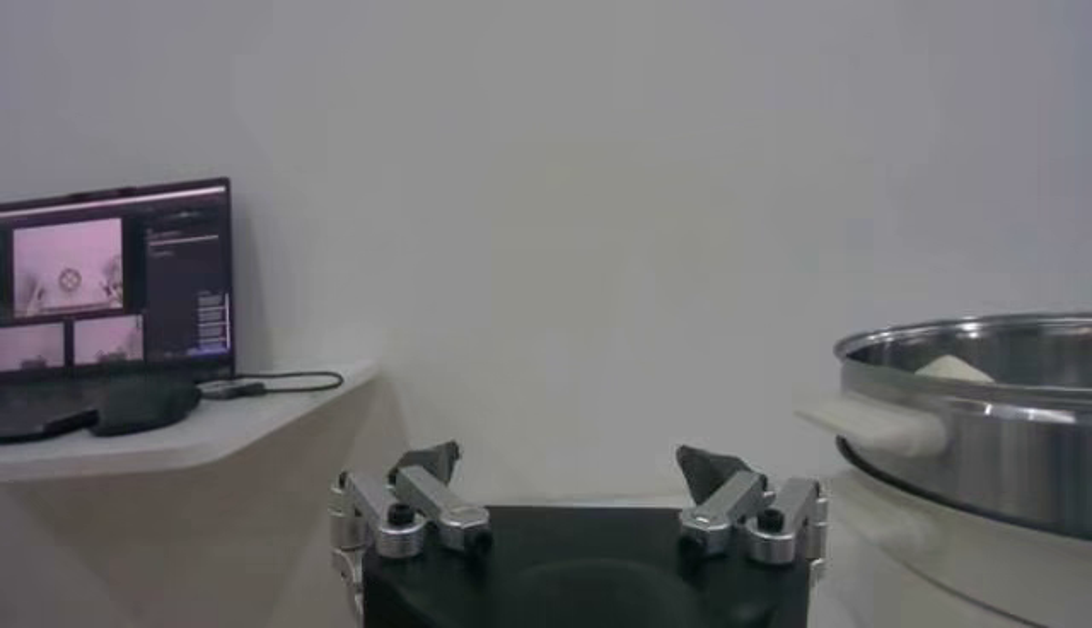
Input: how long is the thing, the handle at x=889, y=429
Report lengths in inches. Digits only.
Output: 3.5
